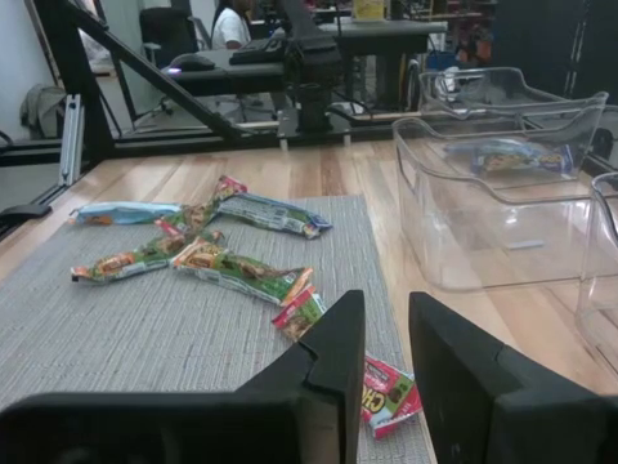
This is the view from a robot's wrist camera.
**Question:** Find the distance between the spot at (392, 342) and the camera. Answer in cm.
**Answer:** 30.0 cm

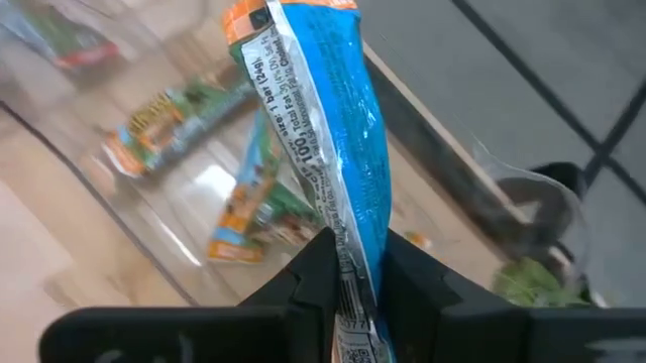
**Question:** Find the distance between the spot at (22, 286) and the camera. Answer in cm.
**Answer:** 18.6 cm

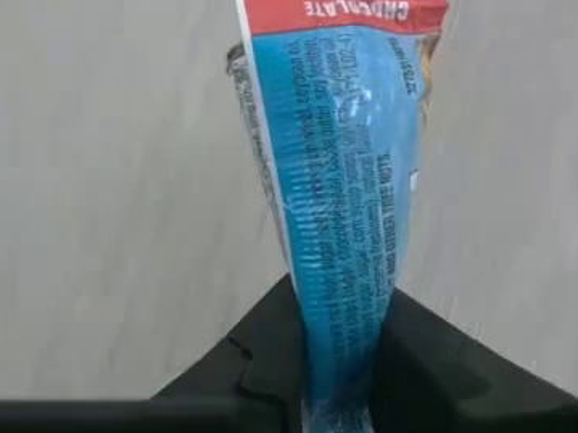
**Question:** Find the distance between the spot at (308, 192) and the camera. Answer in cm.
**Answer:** 8.0 cm

